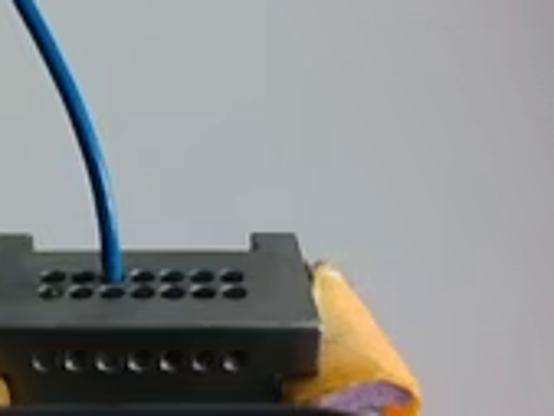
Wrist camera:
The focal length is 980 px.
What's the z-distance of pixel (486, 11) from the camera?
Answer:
Pixel (486, 11) sits 1.20 meters from the camera.
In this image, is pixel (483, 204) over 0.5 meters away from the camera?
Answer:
yes
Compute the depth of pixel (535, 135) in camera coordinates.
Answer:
Pixel (535, 135) has a depth from the camera of 1.23 meters.
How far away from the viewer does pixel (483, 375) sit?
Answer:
The distance from the camera to pixel (483, 375) is 1.18 meters.
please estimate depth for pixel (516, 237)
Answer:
The camera sees pixel (516, 237) at a depth of 1.21 meters.
